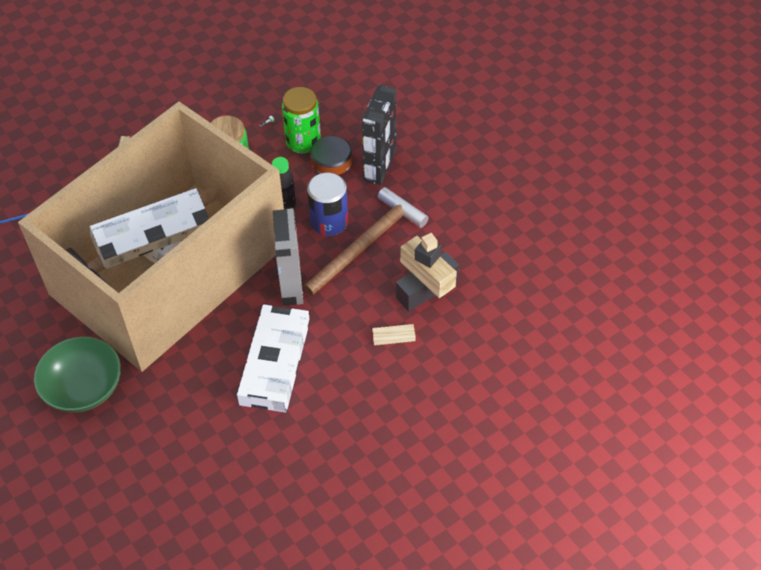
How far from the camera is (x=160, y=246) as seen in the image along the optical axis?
6.892ft

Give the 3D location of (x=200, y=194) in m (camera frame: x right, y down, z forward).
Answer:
(-0.346, -0.175, 2.207)

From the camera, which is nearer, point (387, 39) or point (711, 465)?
point (711, 465)

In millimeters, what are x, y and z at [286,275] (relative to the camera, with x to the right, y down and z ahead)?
(-169, -18, 2062)

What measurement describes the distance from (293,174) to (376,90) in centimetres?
25.6

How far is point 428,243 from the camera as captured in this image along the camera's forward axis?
202.6 cm

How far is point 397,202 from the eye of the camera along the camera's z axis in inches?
88.60

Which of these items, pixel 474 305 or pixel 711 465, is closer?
pixel 711 465

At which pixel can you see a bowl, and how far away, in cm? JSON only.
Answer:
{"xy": [78, 374], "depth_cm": 205.3}

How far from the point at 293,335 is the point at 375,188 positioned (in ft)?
1.33

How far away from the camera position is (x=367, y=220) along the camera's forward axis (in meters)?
2.26

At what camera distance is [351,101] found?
2.44 m

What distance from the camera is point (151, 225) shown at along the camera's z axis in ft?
6.73

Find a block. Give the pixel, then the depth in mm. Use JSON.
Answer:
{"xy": [431, 276], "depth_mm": 2058}

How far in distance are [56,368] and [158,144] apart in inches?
17.89

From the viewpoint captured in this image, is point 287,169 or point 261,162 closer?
point 261,162

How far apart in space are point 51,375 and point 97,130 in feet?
2.00

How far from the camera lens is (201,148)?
2.18m

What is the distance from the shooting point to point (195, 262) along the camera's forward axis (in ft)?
6.55
